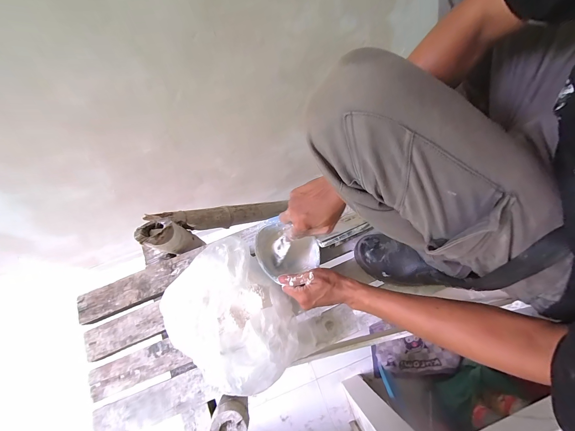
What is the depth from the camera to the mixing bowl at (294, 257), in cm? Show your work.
Opposite edges: (258, 263), (316, 239)
True span across the view ≈ 13.2 cm
Span in the image = √((316 − 258)² + (263 − 239)²) = 63 px
Focal length ≈ 250 px
Depth = focal length × true span / span in the image = 250 × 13.2 / 63 = 52.4 cm
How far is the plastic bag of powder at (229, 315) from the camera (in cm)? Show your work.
Opposite edges: (187, 266), (278, 380)
True span across the view ≈ 26.3 cm
Span in the image = √((278 − 187)² + (380 − 266)²) = 146 px
Depth = focal length × true span / span in the image = 250 × 26.3 / 146 = 45.0 cm
